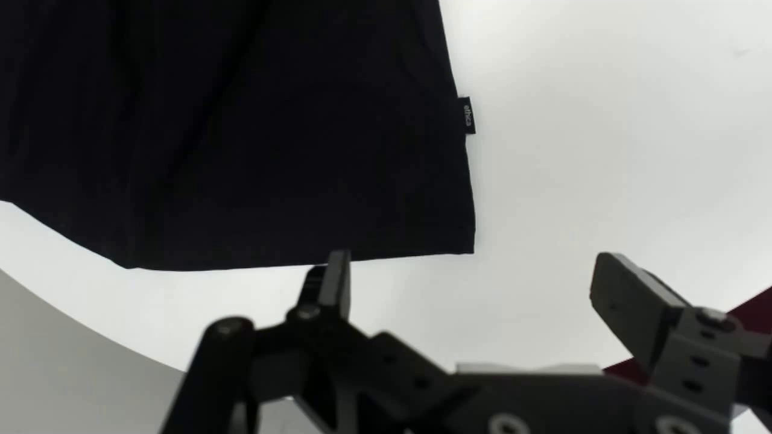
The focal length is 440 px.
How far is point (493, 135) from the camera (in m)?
0.30
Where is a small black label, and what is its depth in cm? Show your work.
Pixel: (465, 100)
Endpoints: (464, 97), (472, 134)
Span in the image = √((472 − 464)² + (134 − 97)²) = 38 px
Actual span ≈ 2.4 cm
Distance = focal length × actual span / span in the image = 440 × 2.4 / 38 = 27.8 cm
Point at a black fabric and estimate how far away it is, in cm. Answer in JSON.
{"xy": [231, 131], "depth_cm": 33.2}
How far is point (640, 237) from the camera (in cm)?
30.8
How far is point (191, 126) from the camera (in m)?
0.33
